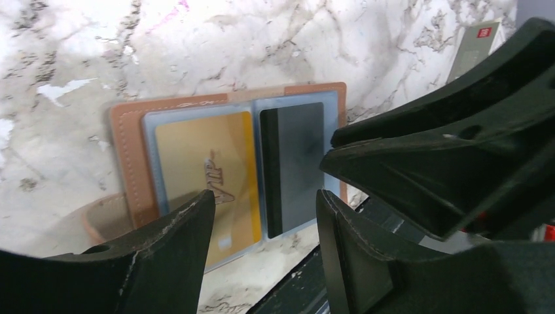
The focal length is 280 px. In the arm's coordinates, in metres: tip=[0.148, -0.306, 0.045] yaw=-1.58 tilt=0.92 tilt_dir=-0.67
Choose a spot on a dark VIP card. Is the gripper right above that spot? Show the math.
Dark VIP card: pixel (292, 124)
Where the gripper would land: (240, 185)
Offset right in the picture ≈ 0.037 m
Offset up in the picture ≈ 0.034 m
Picture right, in the arm's axes = (cos(yaw), sin(yaw)) = (cos(-1.58), sin(-1.58)) = (-0.009, -1.000)
Picture up, in the arm's axes = (-sin(yaw), cos(yaw)) = (1.000, -0.009)
Move = offset right × picture right + offset up × picture up = 0.037 × (-0.009, -1.000) + 0.034 × (1.000, -0.009) = (0.034, -0.037) m
New position = tip + move = (0.148, -0.306) + (0.034, -0.037) = (0.182, -0.343) m
Distance to move = √(0.034² + (-0.037)²) = 0.050 m
Lined up (within 0.02 m)? 0.050 ≥ 0.02, so no
